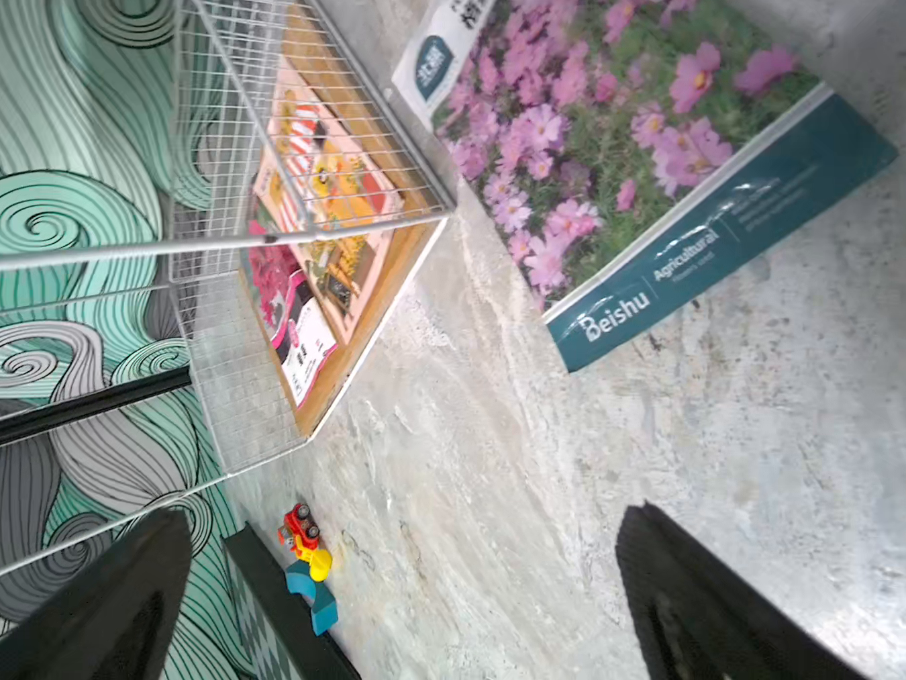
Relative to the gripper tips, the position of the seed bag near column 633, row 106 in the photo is higher.
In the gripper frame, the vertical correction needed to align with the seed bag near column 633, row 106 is 6.7 cm up.
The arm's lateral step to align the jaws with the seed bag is 7.9 cm to the right.
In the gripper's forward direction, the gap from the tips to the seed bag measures 9.8 cm.
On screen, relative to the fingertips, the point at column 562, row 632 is lower.
